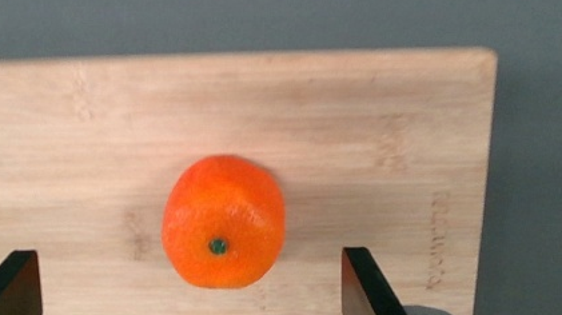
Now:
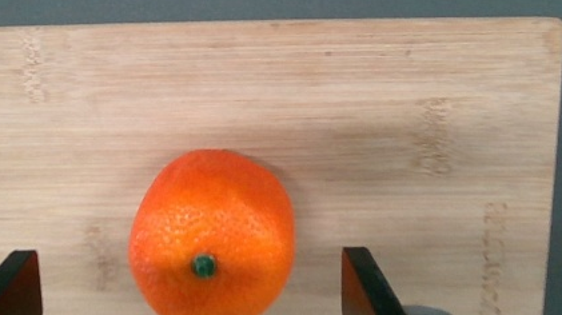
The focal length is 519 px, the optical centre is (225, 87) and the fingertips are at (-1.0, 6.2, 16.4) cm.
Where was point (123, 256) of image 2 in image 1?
[154, 235]
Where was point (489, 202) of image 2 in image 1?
[436, 191]
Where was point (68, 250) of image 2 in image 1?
[111, 230]
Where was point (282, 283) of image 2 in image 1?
[275, 257]
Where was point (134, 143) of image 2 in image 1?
[161, 150]
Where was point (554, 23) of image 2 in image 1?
[488, 54]
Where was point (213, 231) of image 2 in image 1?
[224, 222]
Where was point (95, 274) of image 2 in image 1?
[132, 248]
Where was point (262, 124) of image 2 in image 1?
[260, 134]
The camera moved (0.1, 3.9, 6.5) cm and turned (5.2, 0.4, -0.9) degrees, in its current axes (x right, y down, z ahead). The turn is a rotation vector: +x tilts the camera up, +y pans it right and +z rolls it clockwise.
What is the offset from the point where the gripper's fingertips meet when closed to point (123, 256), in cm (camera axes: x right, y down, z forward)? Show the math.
Match in image 1: (154, 235)
Lens distortion: small
Corrected for the turn = (154, 235) rotated by (-5.2, -0.4, 0.9) degrees = (145, 286)
Disparity in y = 286 − 256 = 30 px
Pixels from centre = 286 − 87 = 199 px
Depth = (focal length × move down − pixels from centre × move ahead) / disparity = (519 × 3.9 − 199 × 6.5) / 30 = (2024.1 − 1293.5) / 30 = 730.6 / 30 = 24.4 cm
Right of the camera = (x − centre x) × depth / focal length = (123 − 225) × 24.4 / 519 = -4.8 cm
Down from the camera = (y − centre y) × depth / focal length = (256 − 87) × 24.4 / 519 = 7.9 cm
From the fingertips = (right, down, depth) − fingertips = (-4.8, 7.9, 24.4) − (-1.0, 6.2, 16.4) = (-3.8, 1.7, 8.0) cm
Between the fingers? no
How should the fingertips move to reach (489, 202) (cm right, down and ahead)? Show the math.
Match in image 1: (436, 191)
Lens distortion: small
Corrected for the turn = (436, 191) rotated by (-5.2, -0.4, 0.9) degrees = (435, 244)
Disparity in x = 435 − 489 = -54 px
Pixels from centre = 435 − 225 = 210 px
Depth = (focal length × move right − pixels from centre × move ahead) / disparity = (519 × 0.1 − 210 × 6.5) / (-54) = (51.9 − 1365) / (-54) = -1313.1 / (-54) = 24.3 cm
Right of the camera = (x − centre x) × depth / focal length = (489 − 225) × 24.3 / 519 = 12.4 cm
Down from the camera = (y − centre y) × depth / focal length = (202 − 87) × 24.3 / 519 = 5.4 cm
From the fingertips = (right, down, depth) − fingertips = (12.4, 5.4, 24.3) − (-1.0, 6.2, 16.4) = (13.4, -0.8, 7.9) cm
Between the fingers? no
